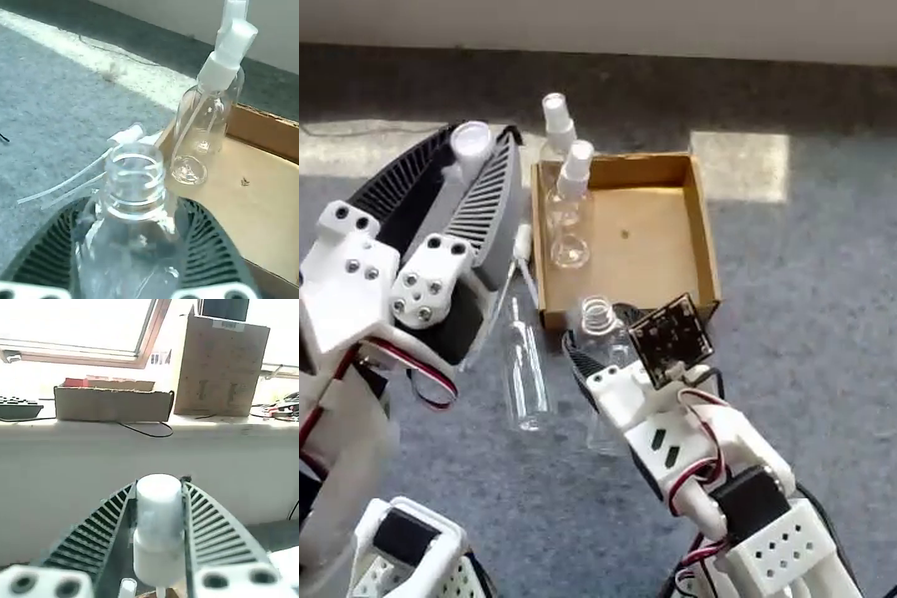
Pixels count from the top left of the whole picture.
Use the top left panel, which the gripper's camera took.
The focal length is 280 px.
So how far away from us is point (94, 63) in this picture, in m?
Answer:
roughly 0.404 metres
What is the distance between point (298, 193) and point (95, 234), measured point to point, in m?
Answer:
roughly 0.233 metres
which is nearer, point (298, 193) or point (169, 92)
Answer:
point (298, 193)
